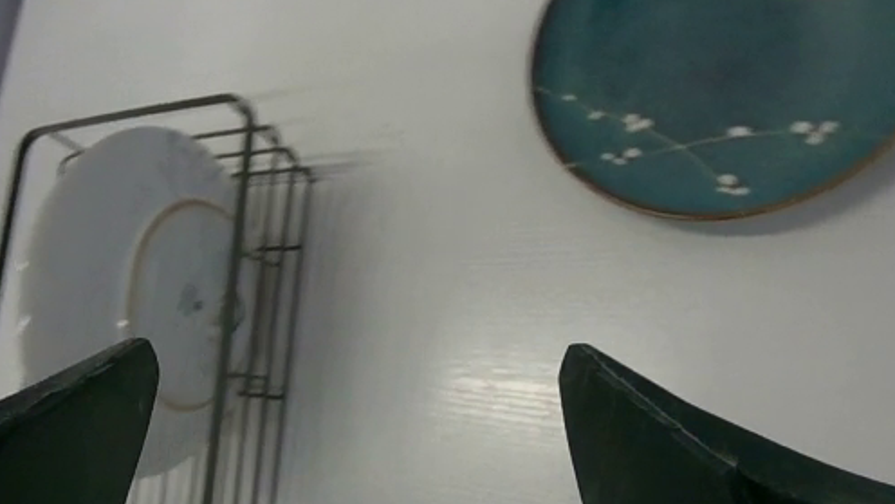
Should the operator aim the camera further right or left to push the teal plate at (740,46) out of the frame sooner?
left
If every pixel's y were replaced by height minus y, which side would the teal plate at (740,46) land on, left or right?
right
